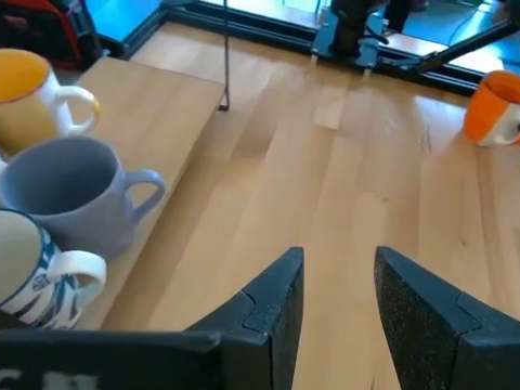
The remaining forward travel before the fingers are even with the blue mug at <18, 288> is 9.0 cm.
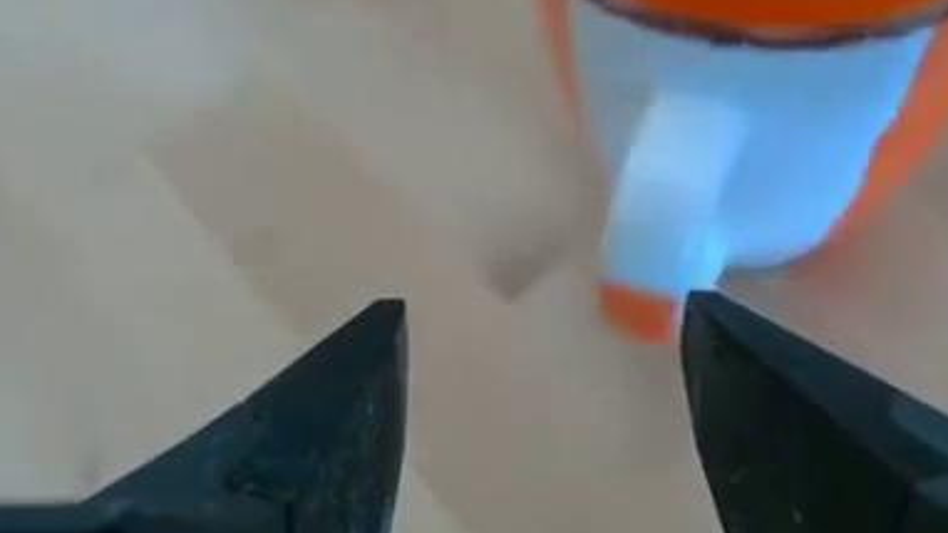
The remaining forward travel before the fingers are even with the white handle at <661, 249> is 2.9 cm.
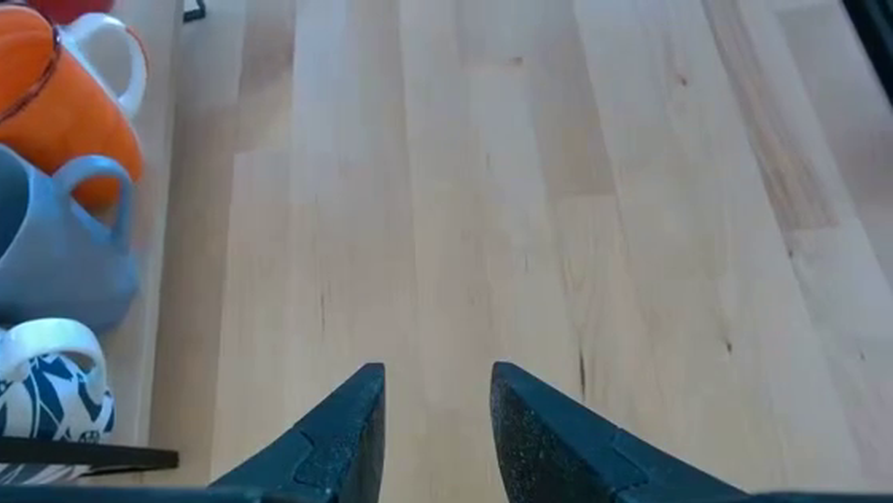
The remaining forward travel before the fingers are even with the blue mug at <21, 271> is 13.4 cm.
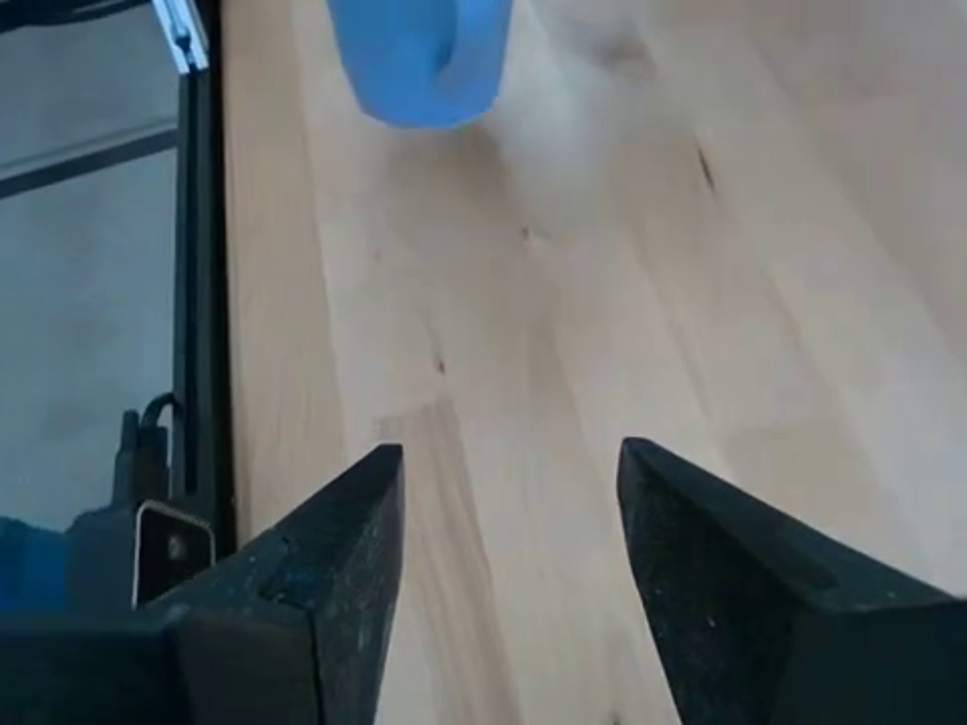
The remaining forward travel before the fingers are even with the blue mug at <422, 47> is 18.4 cm.
